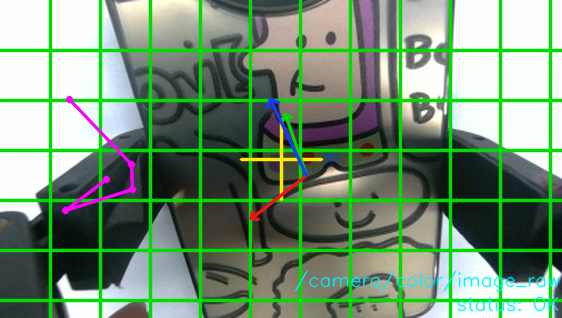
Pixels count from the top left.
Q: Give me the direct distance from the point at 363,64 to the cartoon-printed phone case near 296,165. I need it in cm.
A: 2.9 centimeters
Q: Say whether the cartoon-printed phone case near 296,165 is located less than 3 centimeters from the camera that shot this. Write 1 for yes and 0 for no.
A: 0
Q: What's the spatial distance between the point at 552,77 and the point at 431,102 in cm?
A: 8.3 centimeters
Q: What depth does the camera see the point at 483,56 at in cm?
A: 11.3 centimeters
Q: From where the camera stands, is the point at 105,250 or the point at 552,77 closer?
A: the point at 105,250
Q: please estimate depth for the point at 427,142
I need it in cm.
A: 7.6 centimeters
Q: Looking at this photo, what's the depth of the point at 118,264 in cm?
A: 6.8 centimeters
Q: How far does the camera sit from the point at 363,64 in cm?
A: 6.9 centimeters
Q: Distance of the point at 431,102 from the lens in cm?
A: 7.3 centimeters
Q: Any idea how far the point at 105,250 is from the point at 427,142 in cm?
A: 7.9 centimeters
